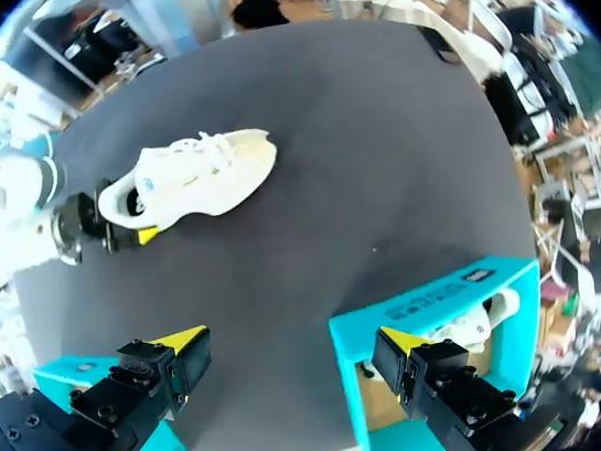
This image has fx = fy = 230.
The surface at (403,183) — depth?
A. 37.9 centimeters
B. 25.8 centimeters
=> A
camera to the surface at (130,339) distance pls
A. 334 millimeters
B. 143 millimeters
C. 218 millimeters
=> A
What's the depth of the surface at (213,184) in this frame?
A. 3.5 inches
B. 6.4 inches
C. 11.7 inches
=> C
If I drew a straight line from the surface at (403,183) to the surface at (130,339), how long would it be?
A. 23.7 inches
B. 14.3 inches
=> A
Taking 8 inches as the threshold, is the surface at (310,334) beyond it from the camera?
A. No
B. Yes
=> B
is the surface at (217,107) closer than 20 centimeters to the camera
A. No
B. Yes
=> A
